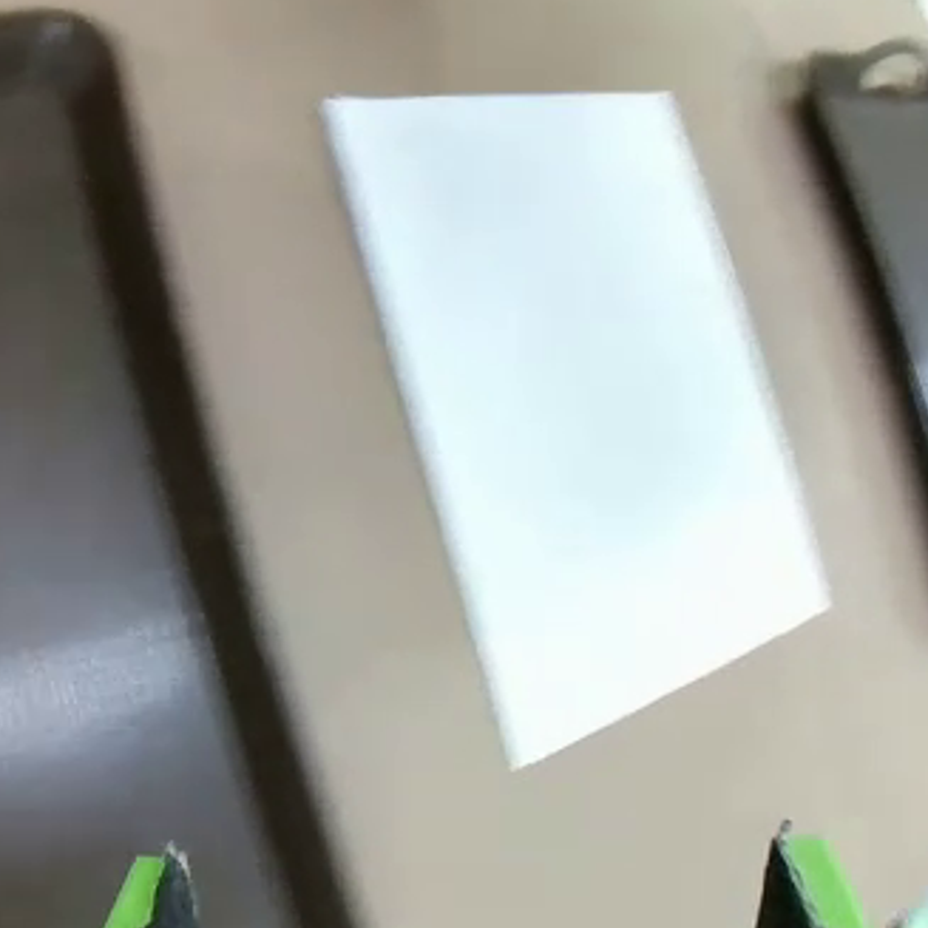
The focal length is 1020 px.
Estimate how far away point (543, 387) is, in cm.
45.0
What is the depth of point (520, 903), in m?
0.42
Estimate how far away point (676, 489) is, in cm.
48.7
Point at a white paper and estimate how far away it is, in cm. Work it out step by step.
Position in the image: (577, 361)
Edges: (500, 97), (672, 688)
Apparent size = √((672 - 500)² + (688 - 97)²) = 616 px
Actual size ≈ 29.7 cm
Depth = focal length · actual size / apparent size = 1020 · 29.7 / 616 = 49.2 cm
